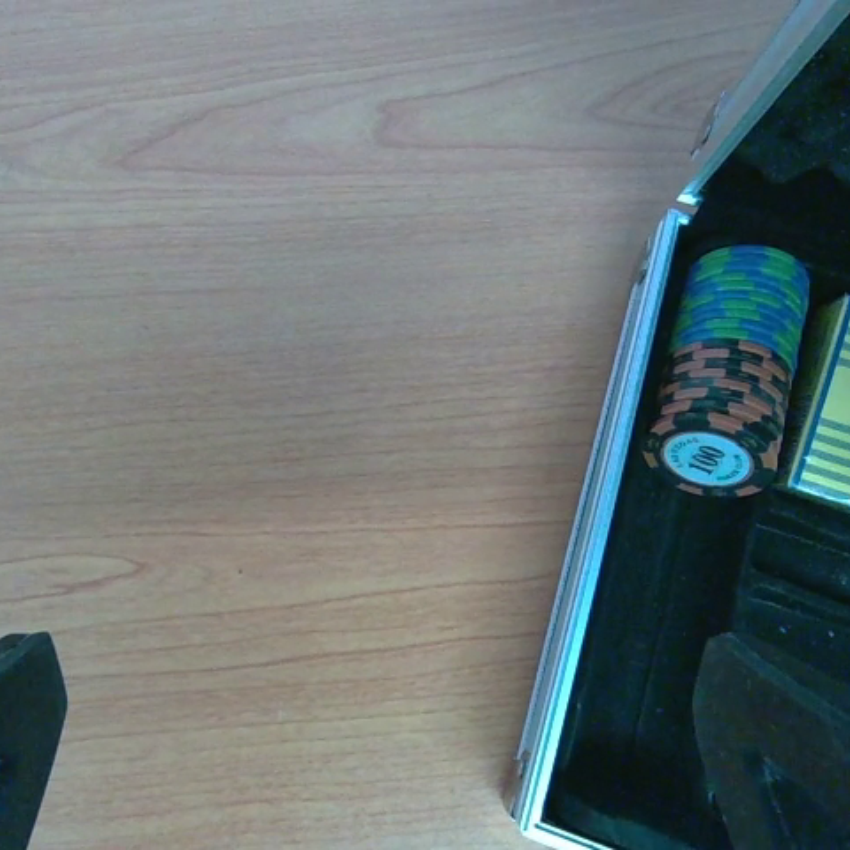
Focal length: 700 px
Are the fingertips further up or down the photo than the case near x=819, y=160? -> down
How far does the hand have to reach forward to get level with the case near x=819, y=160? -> about 133 millimeters
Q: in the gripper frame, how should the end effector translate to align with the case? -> 122 millimeters right, then 59 millimeters up
